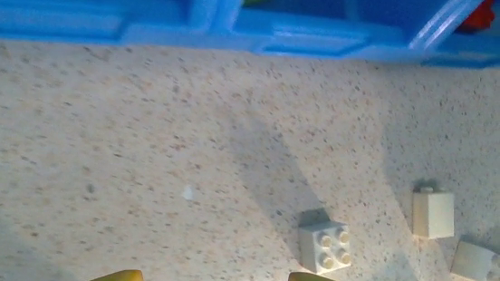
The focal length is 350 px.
Looking at the white lego at (323, 242) and the small white brick at (432, 206), what sits nearer the lens is the white lego.
The breadth of the white lego at (323, 242) is about 0.037 m.
For the small white brick at (432, 206), the width is 0.035 m.
distance from the white lego at (323, 242) to the small white brick at (432, 206) is roughly 0.119 m
